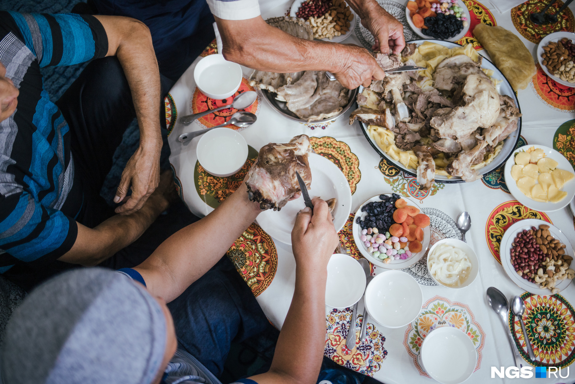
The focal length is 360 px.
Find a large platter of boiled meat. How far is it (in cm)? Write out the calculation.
Position in the image: (440, 114)
Edge pixels: (357, 97), (520, 131)
Size in the image = sqrt((520 - 357)^2 + (131 - 97)^2) = 167 px
Real size ≈ 39.1 cm
Depth = focal length * real size / size in the image = 360 * 39.1 / 167 = 84.3 cm
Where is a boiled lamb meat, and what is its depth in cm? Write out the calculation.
Position in the image: (279, 173)
Edge pixels: (257, 201), (307, 136)
Size in the image = sqrt((307 - 257)^2 + (201 - 136)^2) = 82 px
Real size ≈ 17.3 cm
Depth = focal length * real size / size in the image = 360 * 17.3 / 82 = 76.0 cm
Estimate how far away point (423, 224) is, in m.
0.783
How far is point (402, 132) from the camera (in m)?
0.865
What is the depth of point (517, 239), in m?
0.809
